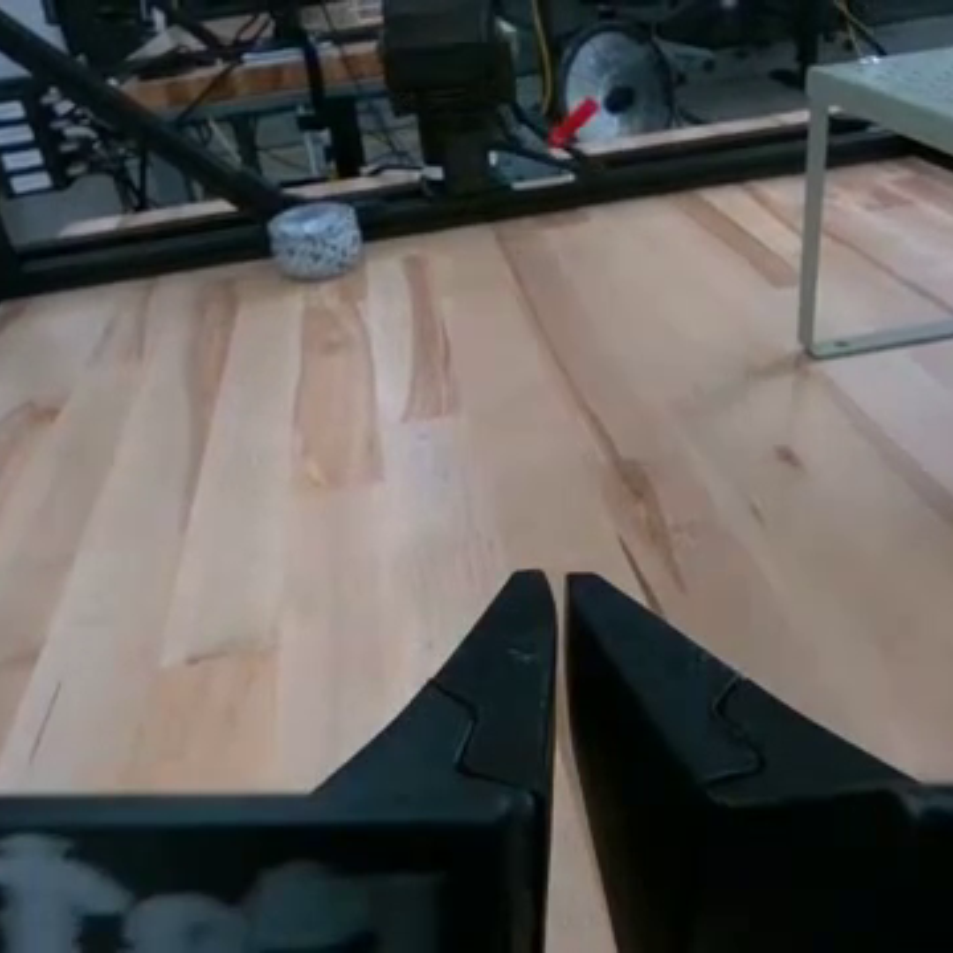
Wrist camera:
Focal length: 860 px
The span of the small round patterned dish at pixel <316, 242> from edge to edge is 60 mm.
